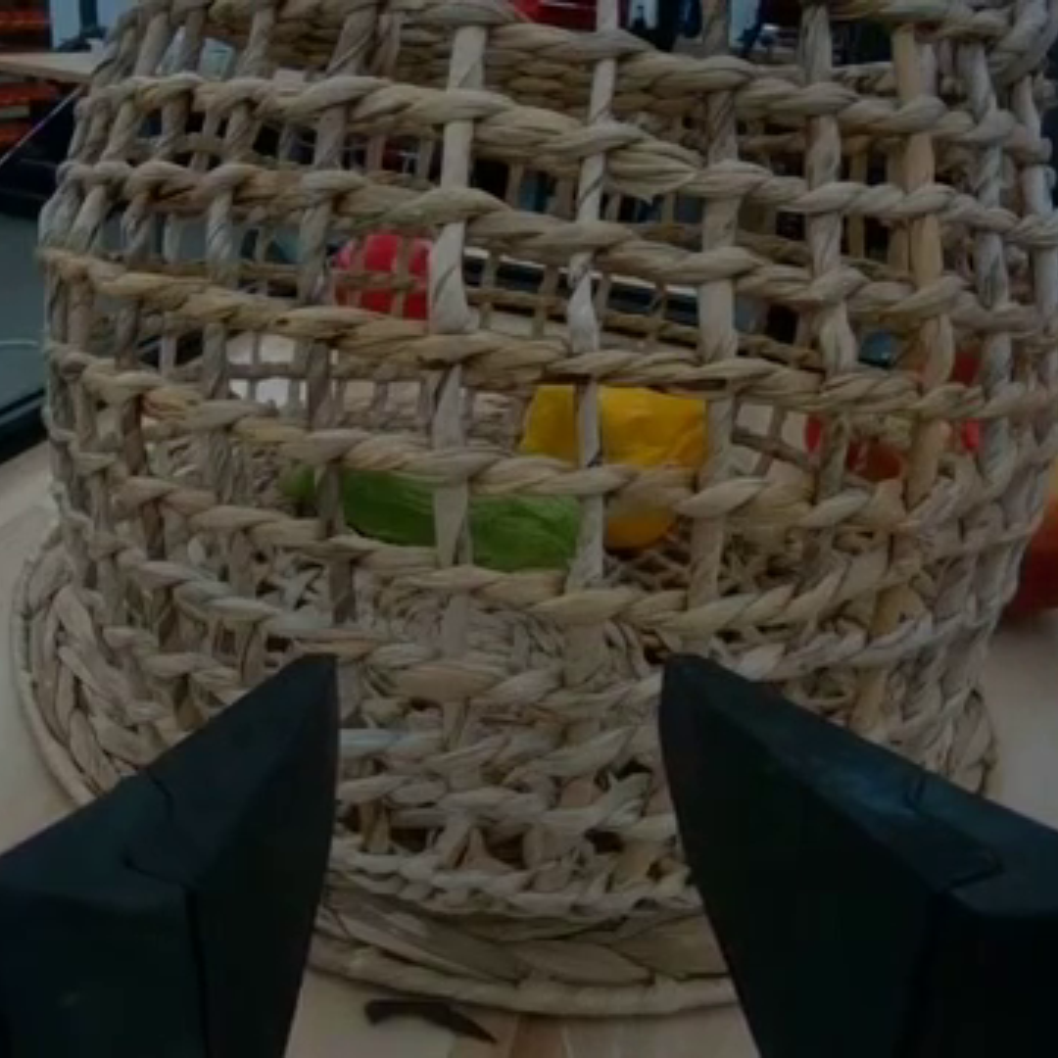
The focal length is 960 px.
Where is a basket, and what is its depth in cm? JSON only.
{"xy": [750, 236], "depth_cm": 19.9}
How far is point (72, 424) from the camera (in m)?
0.246
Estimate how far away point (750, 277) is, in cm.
18.7
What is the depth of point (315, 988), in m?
0.239
